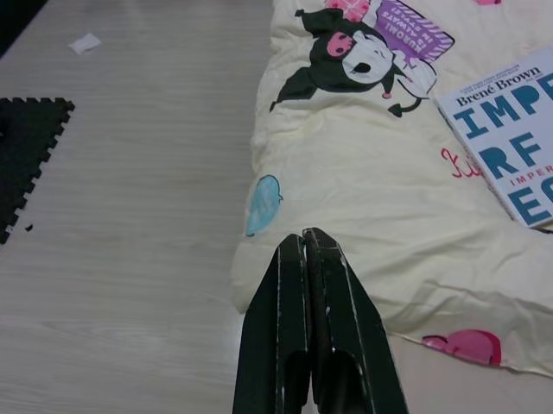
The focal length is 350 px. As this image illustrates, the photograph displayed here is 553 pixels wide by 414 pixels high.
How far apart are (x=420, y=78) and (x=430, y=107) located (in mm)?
54

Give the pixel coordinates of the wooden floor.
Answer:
(130, 173)

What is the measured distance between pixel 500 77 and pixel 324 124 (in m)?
0.236

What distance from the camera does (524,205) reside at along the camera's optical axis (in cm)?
38.8

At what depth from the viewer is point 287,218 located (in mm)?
412

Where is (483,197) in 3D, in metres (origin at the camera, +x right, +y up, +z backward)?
(0.215, 0.011, -0.382)

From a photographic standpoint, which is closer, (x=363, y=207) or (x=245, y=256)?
(x=363, y=207)

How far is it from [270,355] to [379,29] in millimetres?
544

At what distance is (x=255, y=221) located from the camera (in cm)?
46.9

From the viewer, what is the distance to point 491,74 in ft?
1.508

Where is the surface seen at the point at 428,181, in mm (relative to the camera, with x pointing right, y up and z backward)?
(156, 29, -383)

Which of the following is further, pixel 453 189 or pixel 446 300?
pixel 453 189

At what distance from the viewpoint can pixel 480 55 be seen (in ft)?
1.601

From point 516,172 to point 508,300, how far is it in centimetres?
16.3

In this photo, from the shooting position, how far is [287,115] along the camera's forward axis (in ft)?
1.609

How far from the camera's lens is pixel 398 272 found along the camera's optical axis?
33.8 cm

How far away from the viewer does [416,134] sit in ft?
1.378

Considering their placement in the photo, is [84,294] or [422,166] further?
[84,294]
